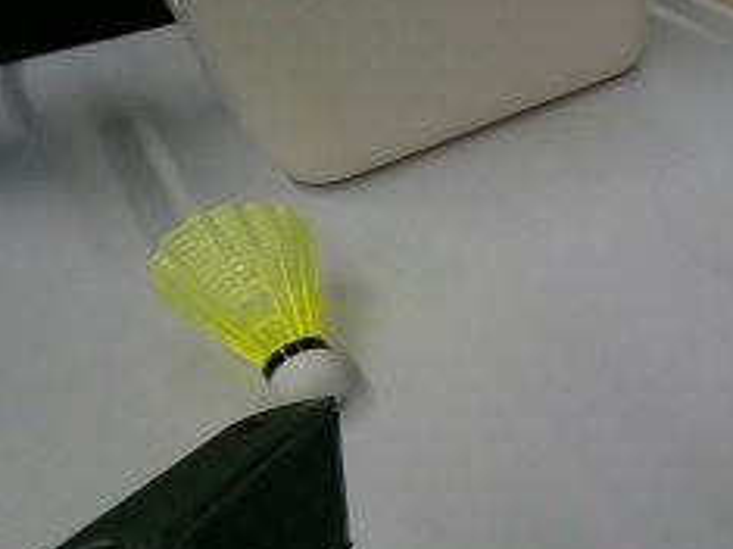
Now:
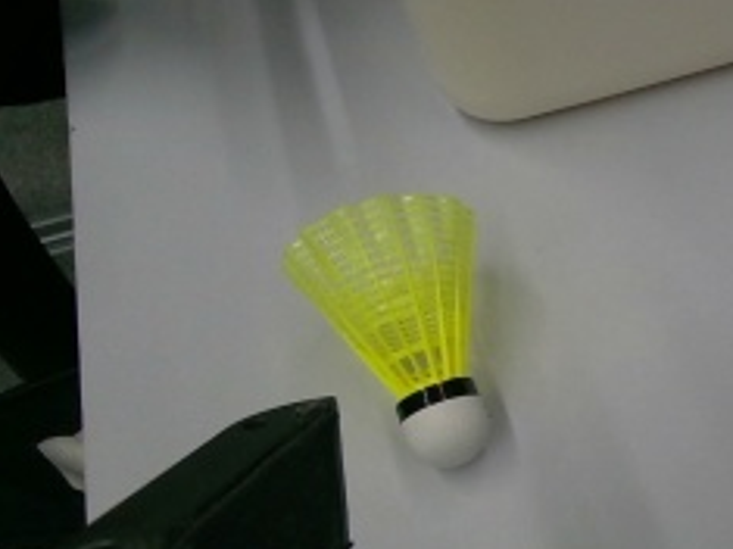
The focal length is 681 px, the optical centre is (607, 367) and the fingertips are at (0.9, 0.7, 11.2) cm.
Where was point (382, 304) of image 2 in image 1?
[238, 286]
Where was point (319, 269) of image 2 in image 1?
[179, 270]
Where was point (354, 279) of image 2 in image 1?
[211, 270]
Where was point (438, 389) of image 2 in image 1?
[295, 346]
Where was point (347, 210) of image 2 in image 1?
[198, 218]
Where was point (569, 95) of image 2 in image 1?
[381, 151]
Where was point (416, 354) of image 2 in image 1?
[273, 322]
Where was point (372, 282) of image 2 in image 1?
[228, 270]
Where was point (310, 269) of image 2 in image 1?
[171, 274]
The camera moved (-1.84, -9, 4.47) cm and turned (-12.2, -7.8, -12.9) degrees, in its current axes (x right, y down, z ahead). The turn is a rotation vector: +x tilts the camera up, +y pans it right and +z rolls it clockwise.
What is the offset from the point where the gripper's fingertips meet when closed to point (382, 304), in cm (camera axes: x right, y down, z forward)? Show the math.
Match in image 1: (238, 286)
Lens distortion: small
With the camera's turn undone = (238, 286) rotated by (12.2, 7.8, 12.9) degrees = (375, 71)
Disparity in y = 71 − 304 = -233 px
Pixels from centre = 71 − 367 = -296 px
Depth = (focal length × move down − pixels from centre × move ahead) / disparity = (681 × (-9) − (-296) × 4.47) / (-233) = (-6129 − (-1323.12)) / (-233) = -4805.88 / (-233) = 20.6 cm
Right of the camera = (x − centre x) × depth / focal length = (382 − 607) × 20.6 / 681 = -6.8 cm
Down from the camera = (y − centre y) × depth / focal length = (304 − 367) × 20.6 / 681 = -1.9 cm
From the fingertips = (right, down, depth) − fingertips = (-6.8, -1.9, 20.6) − (0.9, 0.7, 11.2) = (-7.7, -2.6, 9.4) cm
Would closing now pinch that exact spot? no
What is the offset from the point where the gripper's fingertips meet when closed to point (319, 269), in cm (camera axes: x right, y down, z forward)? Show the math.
Match in image 1: (179, 270)
Lens distortion: small
With the camera's turn undone = (179, 270) rotated by (12.2, 7.8, 12.9) degrees = (322, 44)
Disparity in y = 44 − 269 = -225 px
Pixels from centre = 44 − 367 = -323 px
Depth = (focal length × move down − pixels from centre × move ahead) / disparity = (681 × (-9) − (-323) × 4.47) / (-225) = (-6129 − (-1443.81)) / (-225) = -4685.19 / (-225) = 20.8 cm
Right of the camera = (x − centre x) × depth / focal length = (319 − 607) × 20.8 / 681 = -8.8 cm
Down from the camera = (y − centre y) × depth / focal length = (269 − 367) × 20.8 / 681 = -3.0 cm
From the fingertips = (right, down, depth) − fingertips = (-8.8, -3.0, 20.8) − (0.9, 0.7, 11.2) = (-9.7, -3.7, 9.6) cm
Would closing now pinch that exact spot? no
